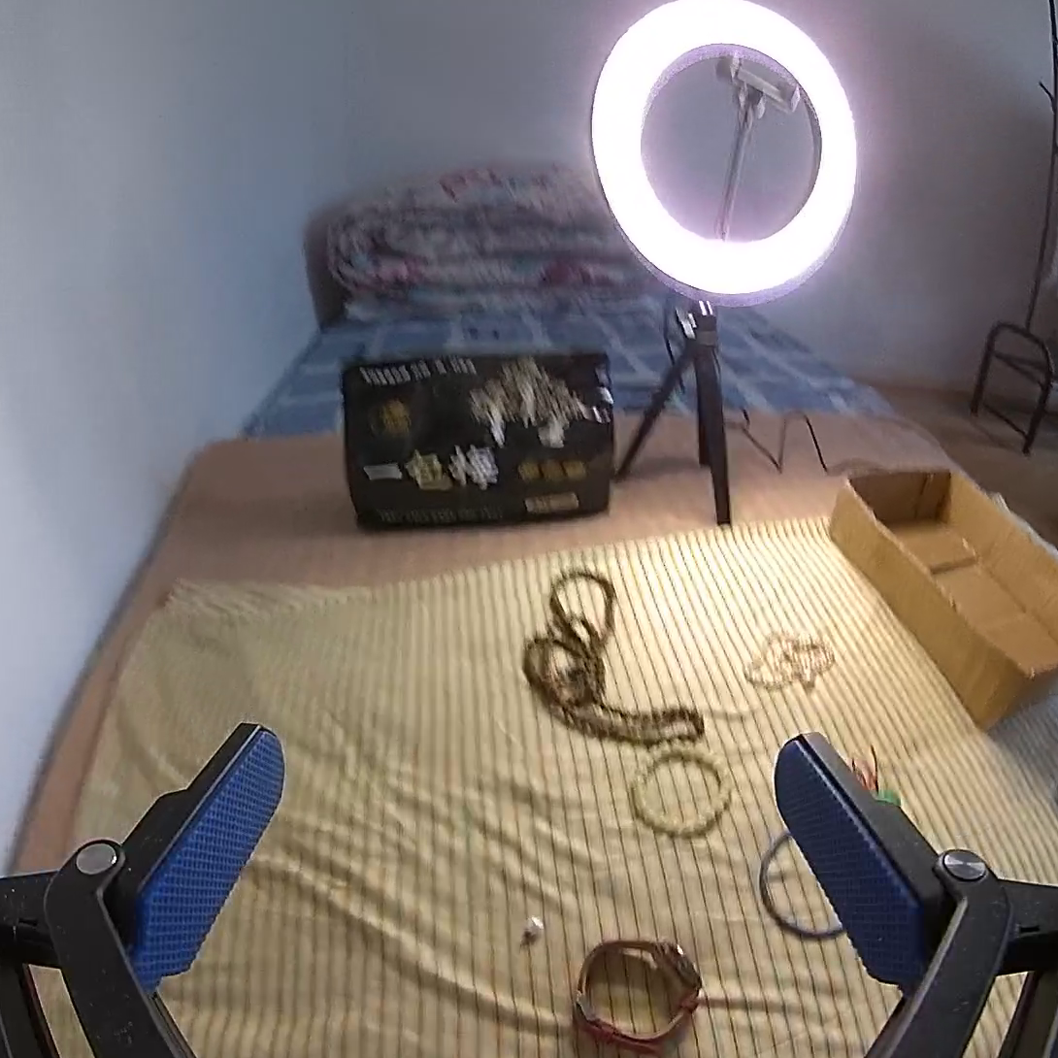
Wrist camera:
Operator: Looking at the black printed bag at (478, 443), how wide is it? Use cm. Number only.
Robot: 14.9
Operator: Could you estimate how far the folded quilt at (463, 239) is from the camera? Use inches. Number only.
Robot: 43.3
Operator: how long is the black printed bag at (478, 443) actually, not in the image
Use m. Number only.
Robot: 0.235
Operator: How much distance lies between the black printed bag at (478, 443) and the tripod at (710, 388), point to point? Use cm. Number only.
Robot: 21.4
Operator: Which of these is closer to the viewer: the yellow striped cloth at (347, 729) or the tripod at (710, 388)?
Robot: yellow striped cloth
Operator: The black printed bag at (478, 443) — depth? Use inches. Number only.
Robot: 19.9
